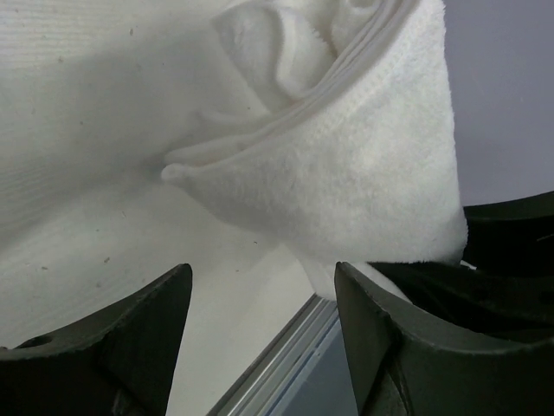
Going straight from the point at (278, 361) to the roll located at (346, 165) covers 309 mm.
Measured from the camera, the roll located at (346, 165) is 148 mm away.
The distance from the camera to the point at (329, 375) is 518 mm.
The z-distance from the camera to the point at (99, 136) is 188 mm.
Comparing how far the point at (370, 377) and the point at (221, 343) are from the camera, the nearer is the point at (370, 377).
